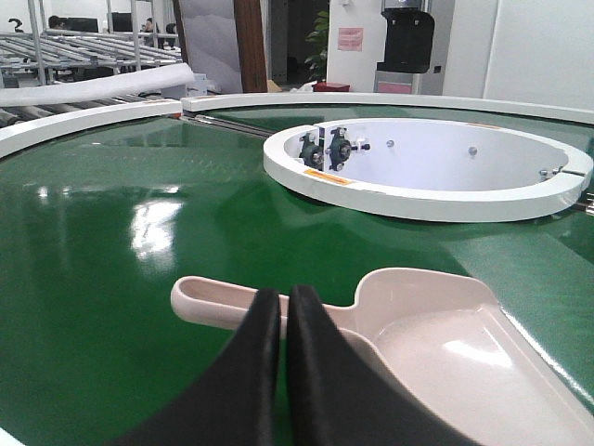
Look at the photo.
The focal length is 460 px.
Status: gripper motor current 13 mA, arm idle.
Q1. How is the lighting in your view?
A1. Bright, with some glare

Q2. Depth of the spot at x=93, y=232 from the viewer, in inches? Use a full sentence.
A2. The estimated depth of the spot at x=93, y=232 from the camera is 23 inches.

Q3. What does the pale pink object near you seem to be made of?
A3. It seems to be made of smooth plastic.

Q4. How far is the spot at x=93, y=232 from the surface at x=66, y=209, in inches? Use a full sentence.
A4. As the crow flies, the spot at x=93, y=232 to the surface at x=66, y=209 is 4 inches.

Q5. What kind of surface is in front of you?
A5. It is a smooth, shiny dark green surface.

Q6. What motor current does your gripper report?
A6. The gripper motor current is 13 mA.

